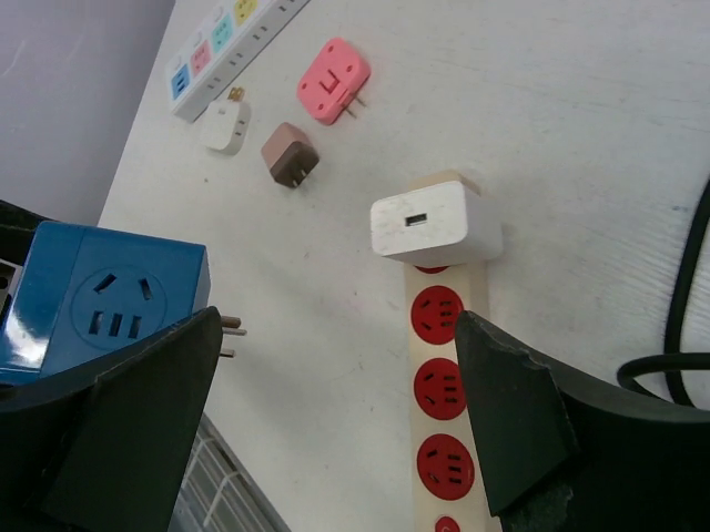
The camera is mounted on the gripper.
Query: Taking x as the pixel column, increasing rightward, which object would argmax over x return: the white charger or the brown adapter seen at <291, 154>?
Result: The white charger
Query: If we keep only the pixel columns to the right of the white charger's center, is the brown adapter seen at <291, 154>'s center kept?
Result: No
Query: Does the white charger fail to be farther from the lens than the brown adapter seen at <291, 154>?
Result: Yes
Query: Sorting by position in the frame with the lowest in the image listed first, which of the white charger or the pink adapter seen at <331, 80> comes first?
Result: The white charger
